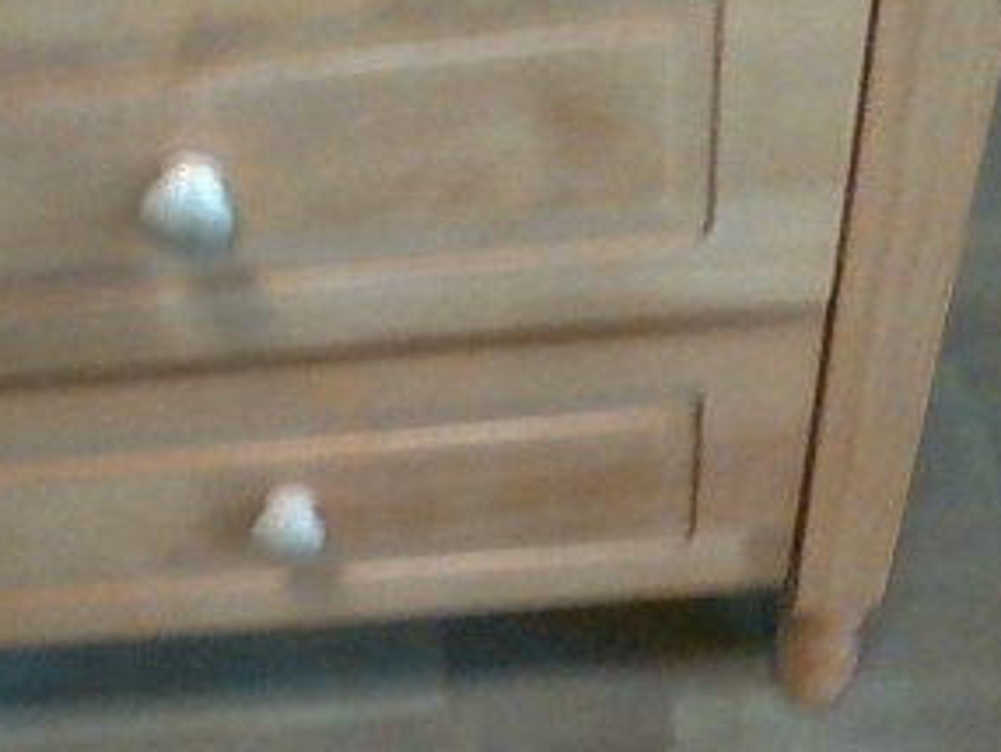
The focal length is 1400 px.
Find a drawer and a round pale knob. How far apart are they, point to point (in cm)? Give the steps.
Drawer: at (544, 473), depth ≈ 50.9 cm
Round pale knob: at (183, 204), depth ≈ 39.0 cm
Gap across the image ≈ 13.1 cm
Depth gap = 50.9 − 39.0 = 11.9 cm
Straight-line distance = √(gap across the image² + depth gap²) = √(13.1² + 11.9²) = 17.7 cm
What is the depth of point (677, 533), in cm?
54.3
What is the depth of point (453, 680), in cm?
68.6
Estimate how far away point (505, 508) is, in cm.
52.5
